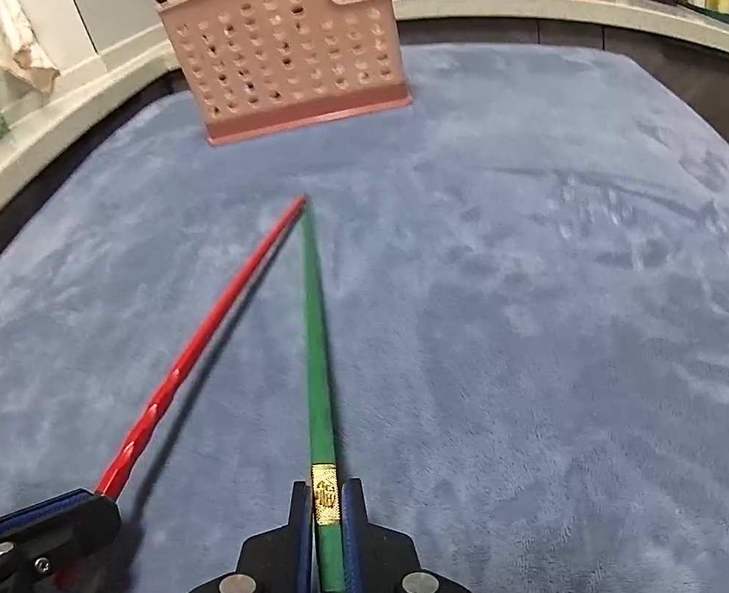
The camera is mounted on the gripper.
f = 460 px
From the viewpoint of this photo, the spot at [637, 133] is 11.9 inches away.
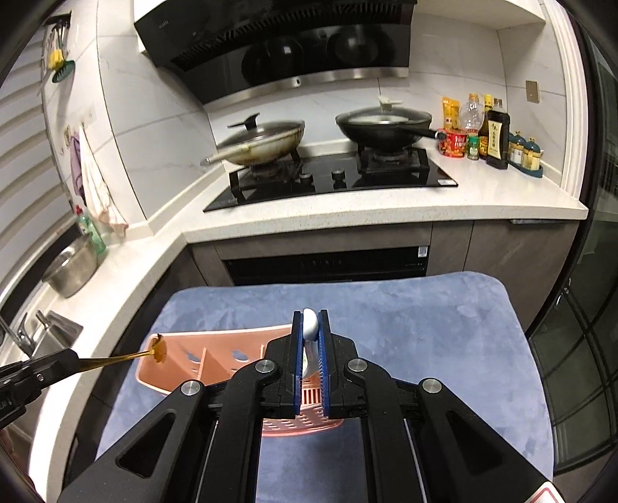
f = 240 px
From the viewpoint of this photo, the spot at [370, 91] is 31.3 inches away.
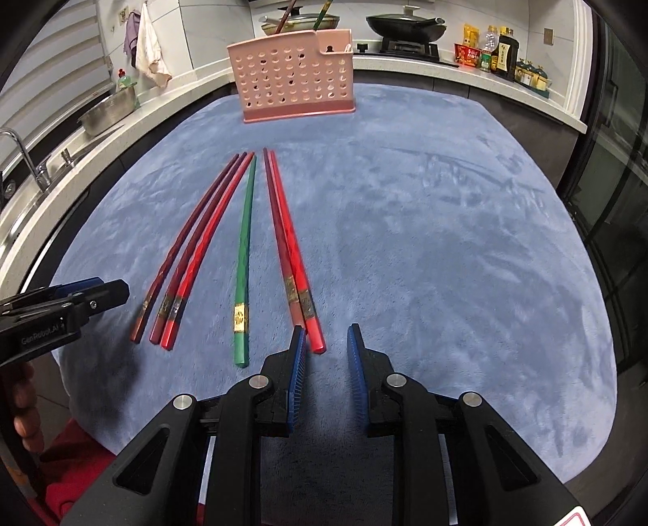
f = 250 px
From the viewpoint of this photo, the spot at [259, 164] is 10.2 inches away.
